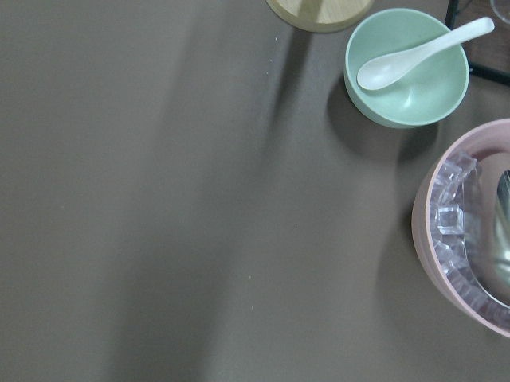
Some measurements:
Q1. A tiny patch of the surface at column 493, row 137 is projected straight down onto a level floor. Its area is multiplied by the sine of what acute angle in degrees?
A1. About 41°.

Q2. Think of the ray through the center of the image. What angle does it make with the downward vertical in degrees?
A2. About 12°.

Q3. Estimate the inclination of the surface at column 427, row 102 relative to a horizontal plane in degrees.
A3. About 53°.

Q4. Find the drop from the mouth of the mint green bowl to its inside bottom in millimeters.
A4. About 57 millimetres.

